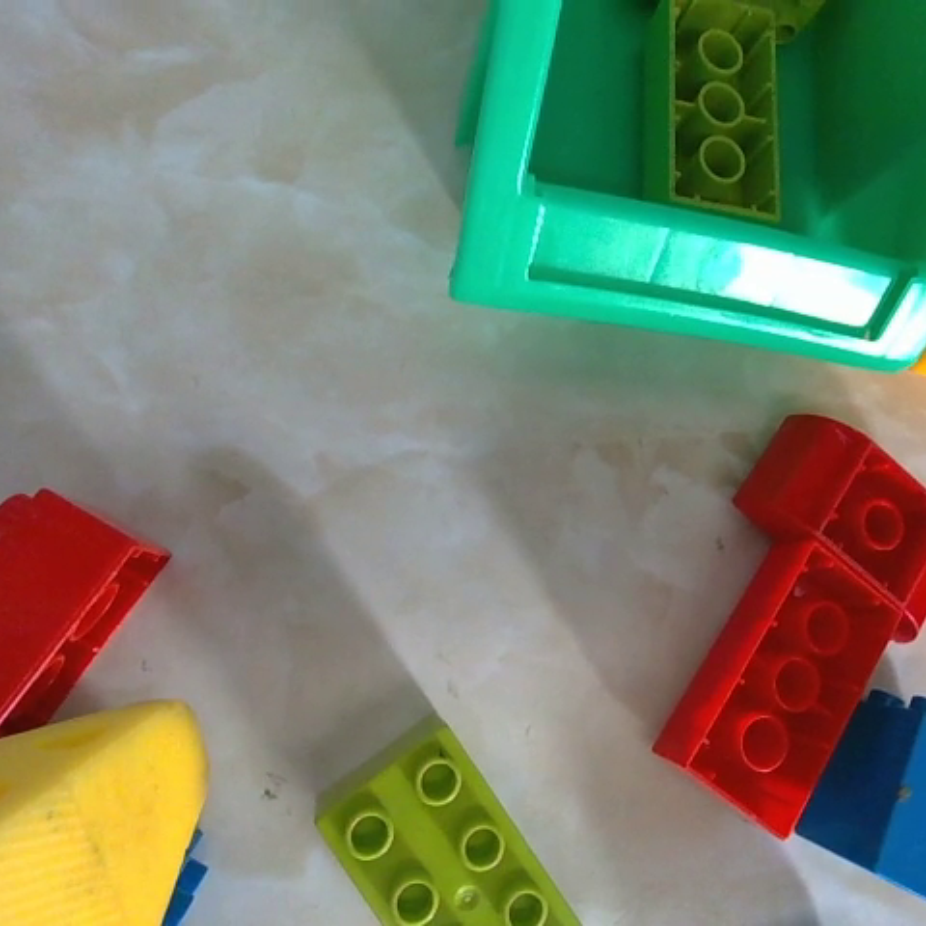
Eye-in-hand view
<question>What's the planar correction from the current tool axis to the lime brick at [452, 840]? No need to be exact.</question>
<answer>left 26 mm; down 64 mm</answer>
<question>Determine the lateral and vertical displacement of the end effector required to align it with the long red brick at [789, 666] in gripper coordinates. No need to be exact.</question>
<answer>right 51 mm; down 52 mm</answer>
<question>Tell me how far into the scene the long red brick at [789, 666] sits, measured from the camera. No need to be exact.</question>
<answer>185 mm</answer>
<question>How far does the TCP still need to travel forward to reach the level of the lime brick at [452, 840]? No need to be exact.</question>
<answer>36 mm</answer>
